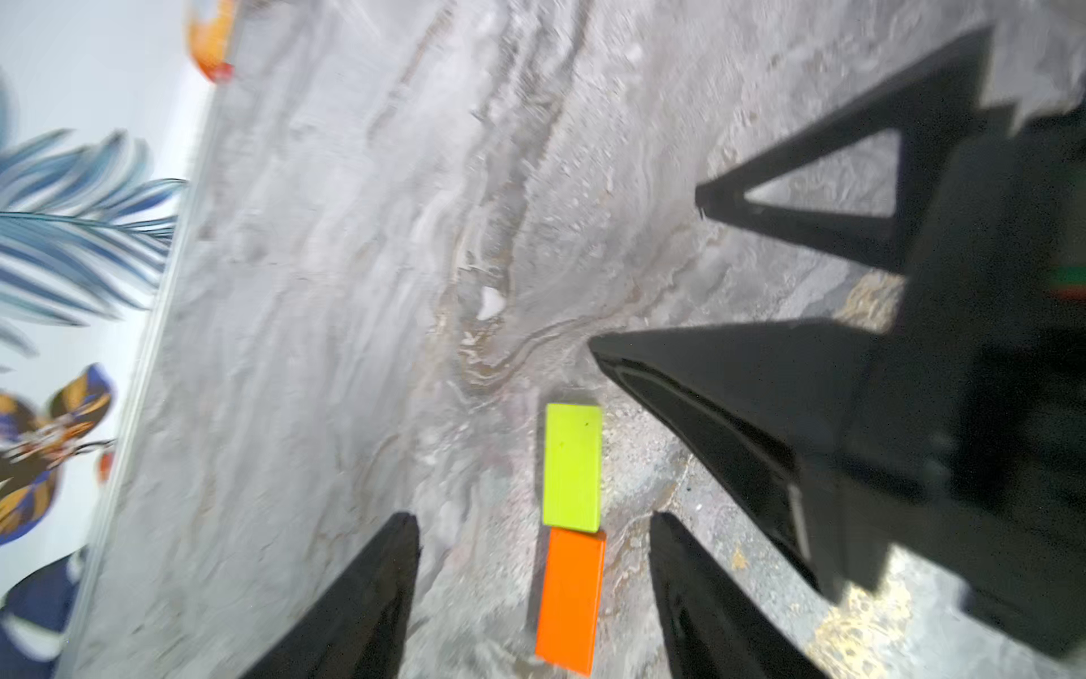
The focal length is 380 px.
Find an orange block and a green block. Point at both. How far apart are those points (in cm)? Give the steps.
Orange block: at (569, 601), depth ≈ 19.3 cm
Green block: at (572, 468), depth ≈ 20.0 cm
Offset in the image plane ≈ 6.1 cm
Depth offset = 20.0 - 19.3 = 0.7 cm
Total distance = sqrt(offset in the image plane^2 + depth offset^2) = sqrt(6.1^2 + 0.7^2) = 6.1 cm
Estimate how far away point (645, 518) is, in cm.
20.0
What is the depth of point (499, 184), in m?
0.25
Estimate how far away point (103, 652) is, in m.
0.30
